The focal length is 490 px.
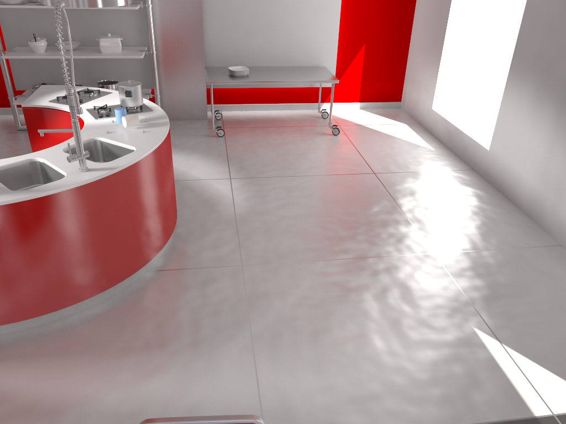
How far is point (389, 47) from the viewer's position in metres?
6.73

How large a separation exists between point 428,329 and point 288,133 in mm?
3564

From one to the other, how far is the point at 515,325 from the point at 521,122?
83.6 inches

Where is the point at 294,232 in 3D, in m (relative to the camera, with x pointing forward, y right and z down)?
(4.04, 0.10, 0.17)

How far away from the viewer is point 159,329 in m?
3.00

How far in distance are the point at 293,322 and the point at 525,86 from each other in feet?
9.96

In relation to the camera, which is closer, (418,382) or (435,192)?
(418,382)

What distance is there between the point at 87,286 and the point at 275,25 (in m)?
4.26

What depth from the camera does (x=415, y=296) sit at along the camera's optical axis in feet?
11.0

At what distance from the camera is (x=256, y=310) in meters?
3.18

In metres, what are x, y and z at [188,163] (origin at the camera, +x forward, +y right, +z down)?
(5.20, -1.01, -0.51)

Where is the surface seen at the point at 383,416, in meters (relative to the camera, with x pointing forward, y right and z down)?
(2.50, 0.51, 1.04)

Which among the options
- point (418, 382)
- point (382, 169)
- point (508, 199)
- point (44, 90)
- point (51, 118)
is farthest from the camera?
point (382, 169)

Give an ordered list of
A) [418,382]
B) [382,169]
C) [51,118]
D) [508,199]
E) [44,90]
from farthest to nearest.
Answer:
1. [382,169]
2. [508,199]
3. [44,90]
4. [51,118]
5. [418,382]

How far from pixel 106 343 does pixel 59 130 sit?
1263 mm

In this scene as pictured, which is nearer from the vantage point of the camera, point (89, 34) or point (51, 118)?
point (51, 118)

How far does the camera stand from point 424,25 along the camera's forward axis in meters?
6.29

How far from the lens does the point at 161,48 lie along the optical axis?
5945mm

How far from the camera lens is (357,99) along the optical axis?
276 inches

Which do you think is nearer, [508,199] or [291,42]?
[508,199]

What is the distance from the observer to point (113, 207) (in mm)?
3001

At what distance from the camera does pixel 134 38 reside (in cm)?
591

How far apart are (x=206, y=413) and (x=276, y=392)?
38 cm
